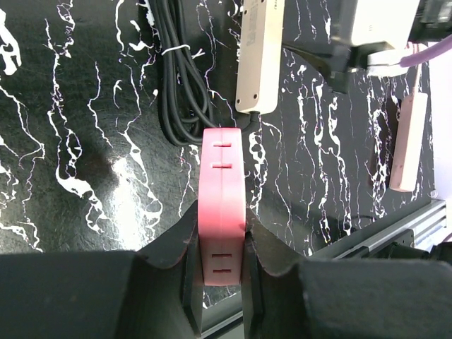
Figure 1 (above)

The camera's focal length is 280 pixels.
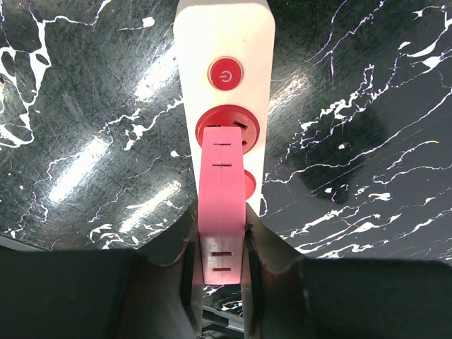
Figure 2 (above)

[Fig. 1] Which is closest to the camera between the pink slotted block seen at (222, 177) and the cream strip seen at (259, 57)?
the pink slotted block
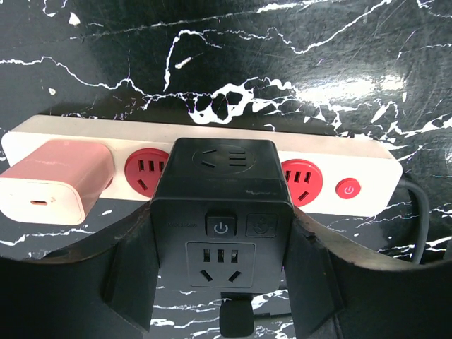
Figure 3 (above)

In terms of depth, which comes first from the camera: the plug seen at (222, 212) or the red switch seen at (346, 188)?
the plug
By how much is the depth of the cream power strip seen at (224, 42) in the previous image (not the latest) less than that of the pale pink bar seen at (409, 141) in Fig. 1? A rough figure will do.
41 cm
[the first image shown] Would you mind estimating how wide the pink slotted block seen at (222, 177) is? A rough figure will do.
roughly 2 cm
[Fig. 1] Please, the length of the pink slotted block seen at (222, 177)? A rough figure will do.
roughly 7 cm
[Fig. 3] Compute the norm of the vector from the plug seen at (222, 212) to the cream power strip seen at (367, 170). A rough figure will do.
roughly 11 cm
